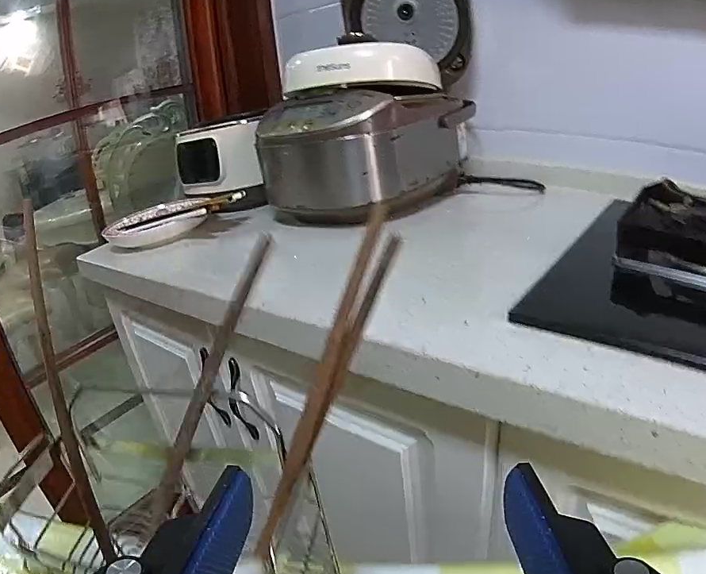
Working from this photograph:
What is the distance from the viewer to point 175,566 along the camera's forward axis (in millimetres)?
74

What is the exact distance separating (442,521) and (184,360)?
441mm

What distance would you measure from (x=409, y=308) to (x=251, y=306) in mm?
159

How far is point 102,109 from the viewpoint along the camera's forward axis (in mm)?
928

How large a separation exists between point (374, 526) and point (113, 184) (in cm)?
89.3

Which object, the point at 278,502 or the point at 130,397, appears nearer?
the point at 278,502

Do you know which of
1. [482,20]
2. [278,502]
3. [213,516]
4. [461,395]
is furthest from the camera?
[482,20]

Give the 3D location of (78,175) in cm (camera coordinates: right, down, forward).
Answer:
(-58.6, -25.7, 91.5)

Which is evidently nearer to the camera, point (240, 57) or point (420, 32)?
point (420, 32)

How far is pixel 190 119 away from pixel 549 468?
3.619 feet

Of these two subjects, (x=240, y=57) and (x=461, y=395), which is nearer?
(x=461, y=395)

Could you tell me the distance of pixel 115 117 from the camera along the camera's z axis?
0.96 metres

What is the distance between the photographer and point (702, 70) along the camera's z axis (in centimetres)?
56.6

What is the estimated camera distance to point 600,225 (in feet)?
1.86

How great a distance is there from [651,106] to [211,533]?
83.3 centimetres

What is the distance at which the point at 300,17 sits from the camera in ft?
3.34

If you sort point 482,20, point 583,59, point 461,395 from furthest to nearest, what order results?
point 482,20, point 583,59, point 461,395

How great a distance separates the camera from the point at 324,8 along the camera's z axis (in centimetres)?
96.8

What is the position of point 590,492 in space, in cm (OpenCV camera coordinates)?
(18.7, 15.7, 32.6)

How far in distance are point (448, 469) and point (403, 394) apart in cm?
8.6

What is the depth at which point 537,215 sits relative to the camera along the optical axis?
25.25 inches

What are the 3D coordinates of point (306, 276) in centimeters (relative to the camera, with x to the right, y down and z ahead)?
(-5.0, -1.2, 52.8)

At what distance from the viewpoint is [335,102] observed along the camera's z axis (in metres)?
0.62
